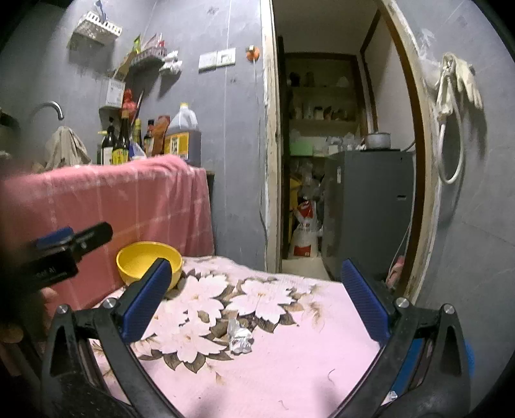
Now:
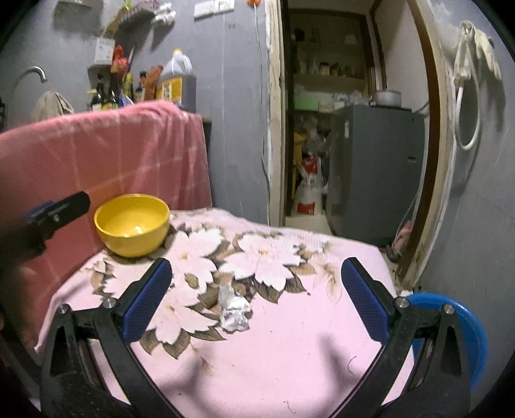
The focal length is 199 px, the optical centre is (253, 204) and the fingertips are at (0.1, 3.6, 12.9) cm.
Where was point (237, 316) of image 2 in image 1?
[242, 341]
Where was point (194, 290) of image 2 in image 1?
[206, 323]
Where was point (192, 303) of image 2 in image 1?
[205, 333]
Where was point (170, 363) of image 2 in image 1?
[191, 376]
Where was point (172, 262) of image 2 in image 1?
[185, 301]
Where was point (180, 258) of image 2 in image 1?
[192, 298]
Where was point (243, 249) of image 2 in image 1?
[245, 292]
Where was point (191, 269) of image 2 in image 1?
[203, 307]
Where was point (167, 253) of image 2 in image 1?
[180, 293]
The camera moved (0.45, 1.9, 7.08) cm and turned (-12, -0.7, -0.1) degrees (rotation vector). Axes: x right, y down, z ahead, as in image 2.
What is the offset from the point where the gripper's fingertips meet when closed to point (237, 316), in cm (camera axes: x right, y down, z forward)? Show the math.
Same point in image 1: (242, 341)
Lens distortion: too large to triangulate
Estimated depth ≈ 17.8 cm
Right of the camera ≈ -1.7 cm
Down from the camera ≈ 11.3 cm
Offset = (right, down, depth) − fingertips = (-1.7, 11.3, 17.8) − (0.1, 3.6, 12.9) = (-1.8, 7.7, 4.9) cm
Between the fingers? no
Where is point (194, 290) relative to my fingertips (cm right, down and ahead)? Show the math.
Same point in image 1: (206, 323)
Lens distortion: too large to triangulate
Estimated depth ≈ 23.2 cm
Right of the camera ≈ -7.7 cm
Down from the camera ≈ 11.1 cm
Offset = (right, down, depth) − fingertips = (-7.7, 11.1, 23.2) − (0.1, 3.6, 12.9) = (-7.8, 7.5, 10.3) cm
Between the fingers? no
